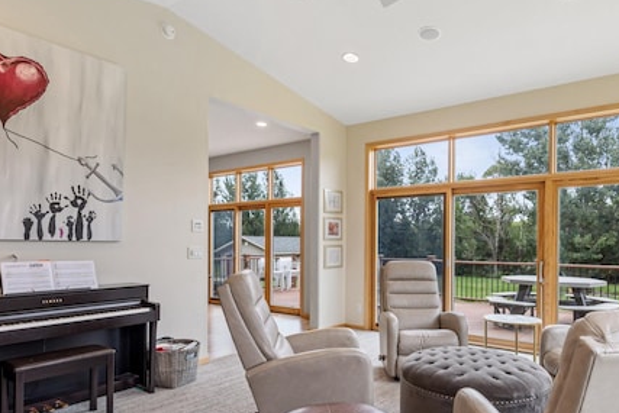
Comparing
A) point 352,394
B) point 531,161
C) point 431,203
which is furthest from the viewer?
point 431,203

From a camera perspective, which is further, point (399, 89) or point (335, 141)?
point (335, 141)

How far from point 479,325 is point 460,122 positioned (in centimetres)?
249

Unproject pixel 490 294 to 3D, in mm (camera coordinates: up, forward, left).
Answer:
(-1056, 5171, -2164)

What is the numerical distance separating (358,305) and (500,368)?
3.59 metres

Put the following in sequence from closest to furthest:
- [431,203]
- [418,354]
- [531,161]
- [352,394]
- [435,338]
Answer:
[352,394] → [418,354] → [435,338] → [531,161] → [431,203]

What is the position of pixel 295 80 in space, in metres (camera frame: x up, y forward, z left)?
(1.49, 5.44, 0.16)

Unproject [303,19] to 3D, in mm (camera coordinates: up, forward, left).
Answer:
(1732, 4260, 41)

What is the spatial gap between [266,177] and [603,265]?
530 centimetres

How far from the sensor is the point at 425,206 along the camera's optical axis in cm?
581

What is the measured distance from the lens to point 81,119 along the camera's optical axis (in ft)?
12.7

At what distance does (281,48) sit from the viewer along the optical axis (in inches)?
189

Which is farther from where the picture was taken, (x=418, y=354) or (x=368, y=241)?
(x=368, y=241)

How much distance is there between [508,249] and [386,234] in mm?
1672

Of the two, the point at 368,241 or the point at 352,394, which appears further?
the point at 368,241

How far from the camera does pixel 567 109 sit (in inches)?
181

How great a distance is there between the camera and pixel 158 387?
3.94 meters

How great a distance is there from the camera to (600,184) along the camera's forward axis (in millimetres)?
4408

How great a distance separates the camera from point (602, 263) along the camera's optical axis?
4.39 metres

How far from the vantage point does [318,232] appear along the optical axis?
5.94 metres

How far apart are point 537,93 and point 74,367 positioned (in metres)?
4.99

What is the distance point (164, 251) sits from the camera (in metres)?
4.39

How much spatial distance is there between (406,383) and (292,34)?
3405 mm
